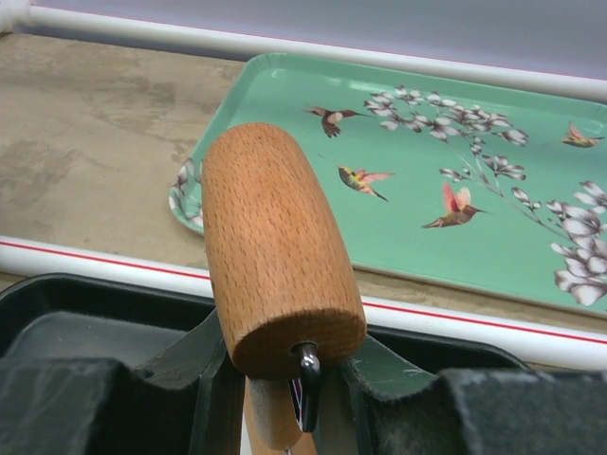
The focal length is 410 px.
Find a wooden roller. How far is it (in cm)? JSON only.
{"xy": [286, 296], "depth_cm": 7.6}
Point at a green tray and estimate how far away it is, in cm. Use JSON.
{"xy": [568, 245], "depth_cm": 33.7}
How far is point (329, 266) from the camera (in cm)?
8.2
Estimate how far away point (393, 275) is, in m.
0.306
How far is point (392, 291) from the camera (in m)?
0.300
